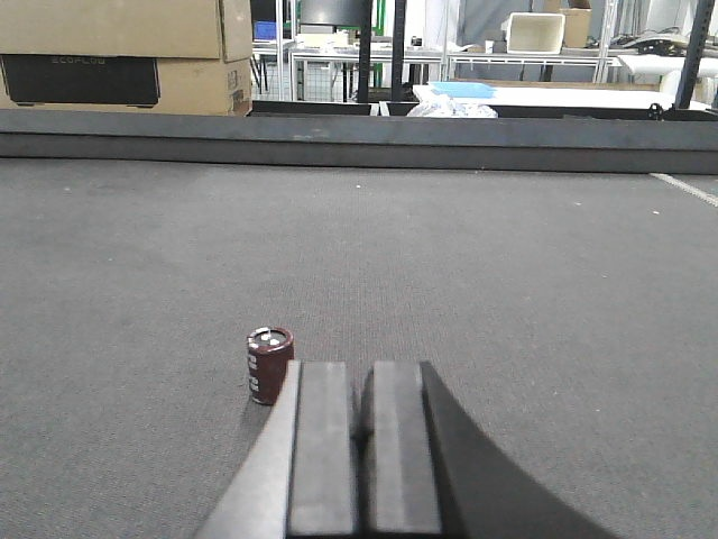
Seen from the camera, the capacitor seen at column 267, row 364 lies at a depth of 0.36m.
The picture puts the point at column 165, row 85 at a depth of 0.90m.
The point at column 71, row 173 sits 0.83m from the camera.
Straight-line distance, the point at column 251, row 436 to the point at column 672, row 445: 0.26m.
The picture puts the point at column 251, row 436 at a depth of 0.35m.
Looking at the point at column 672, row 445 and the point at column 42, row 96, the one further back is the point at column 42, row 96.
The range from the camera to the point at column 60, row 183 is 0.78m.
